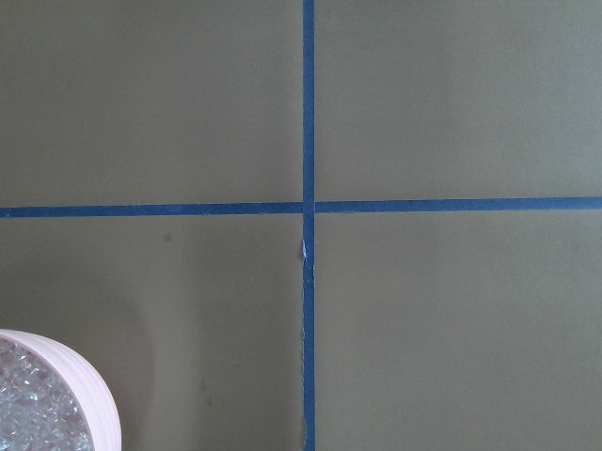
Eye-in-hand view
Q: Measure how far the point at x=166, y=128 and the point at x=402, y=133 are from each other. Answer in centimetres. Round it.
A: 22 centimetres
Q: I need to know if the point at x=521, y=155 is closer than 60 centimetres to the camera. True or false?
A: true
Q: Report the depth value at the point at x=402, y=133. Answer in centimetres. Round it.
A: 39 centimetres
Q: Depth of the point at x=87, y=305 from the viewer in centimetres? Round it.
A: 40 centimetres
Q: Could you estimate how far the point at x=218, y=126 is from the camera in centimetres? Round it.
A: 40 centimetres
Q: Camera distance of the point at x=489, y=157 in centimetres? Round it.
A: 38 centimetres
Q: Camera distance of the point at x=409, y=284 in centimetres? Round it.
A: 37 centimetres
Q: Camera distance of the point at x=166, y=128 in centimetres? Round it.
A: 41 centimetres
